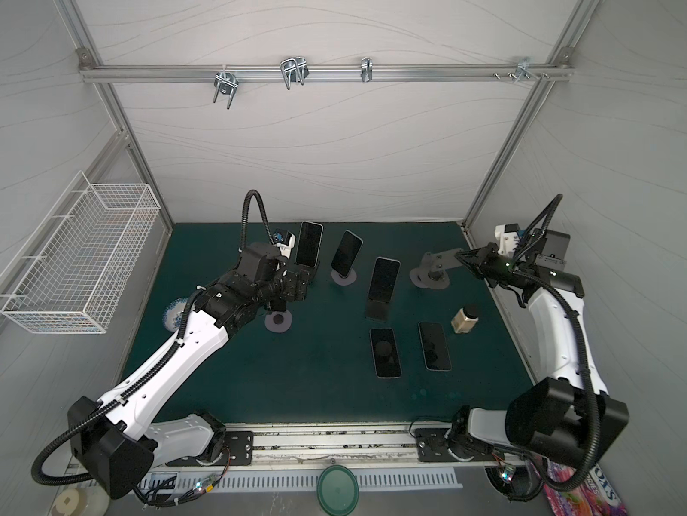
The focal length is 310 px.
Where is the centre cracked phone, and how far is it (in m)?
(382, 339), 0.939 m
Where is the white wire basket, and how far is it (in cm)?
(73, 275), 69.5 cm
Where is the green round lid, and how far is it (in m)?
(338, 485), 0.619 m
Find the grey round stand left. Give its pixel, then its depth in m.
(277, 321), 0.978 m
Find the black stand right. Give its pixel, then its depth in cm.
(372, 311), 101.1 cm
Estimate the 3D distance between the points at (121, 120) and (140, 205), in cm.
36.1
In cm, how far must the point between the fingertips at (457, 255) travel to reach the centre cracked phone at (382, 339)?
32.8
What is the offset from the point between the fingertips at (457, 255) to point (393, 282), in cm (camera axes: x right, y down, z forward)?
-12.4, 8.1, 13.4
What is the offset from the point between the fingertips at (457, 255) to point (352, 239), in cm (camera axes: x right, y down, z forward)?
-24.0, -4.8, 17.6
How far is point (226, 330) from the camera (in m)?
0.500
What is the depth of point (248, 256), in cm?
54.0
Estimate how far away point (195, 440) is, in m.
0.599
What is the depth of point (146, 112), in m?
0.930
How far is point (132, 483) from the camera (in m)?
0.426
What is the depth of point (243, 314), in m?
0.510
